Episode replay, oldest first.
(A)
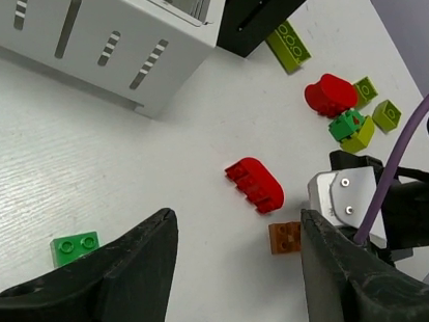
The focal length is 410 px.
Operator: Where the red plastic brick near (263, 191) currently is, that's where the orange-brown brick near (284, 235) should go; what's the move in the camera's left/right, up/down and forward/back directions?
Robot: Left 2.2 centimetres / up 4.6 centimetres / back 2.0 centimetres
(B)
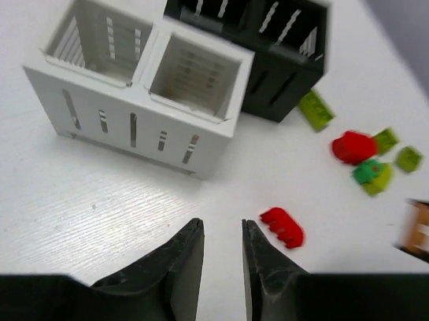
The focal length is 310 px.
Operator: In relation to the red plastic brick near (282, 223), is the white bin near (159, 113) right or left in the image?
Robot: Left
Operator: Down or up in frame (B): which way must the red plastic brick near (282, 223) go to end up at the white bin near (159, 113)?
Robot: Up
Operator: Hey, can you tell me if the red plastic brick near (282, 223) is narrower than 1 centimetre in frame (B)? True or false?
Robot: False
